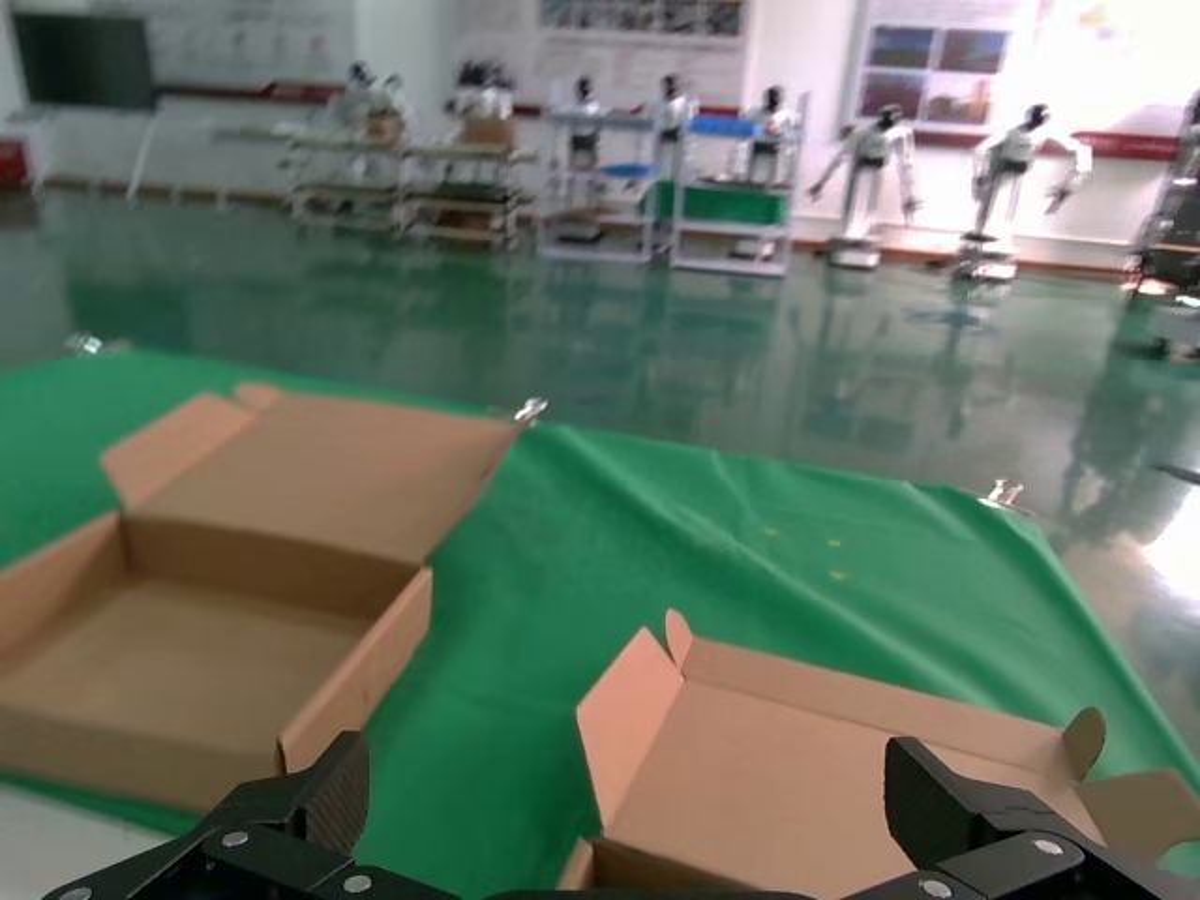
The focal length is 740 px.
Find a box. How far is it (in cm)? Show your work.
Location: (197, 638)
Opposite edges: (12, 568), (427, 625)
Size in pixels = √((427 − 12)² + (625 − 568)²) = 419 px
Actual size ≈ 25.7 cm
Distance from the camera = focal length × actual size ÷ size in pixels = 740 × 25.7 ÷ 419 = 45.4 cm
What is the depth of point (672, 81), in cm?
482.5
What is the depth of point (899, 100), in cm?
482.0
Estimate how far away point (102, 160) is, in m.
5.23
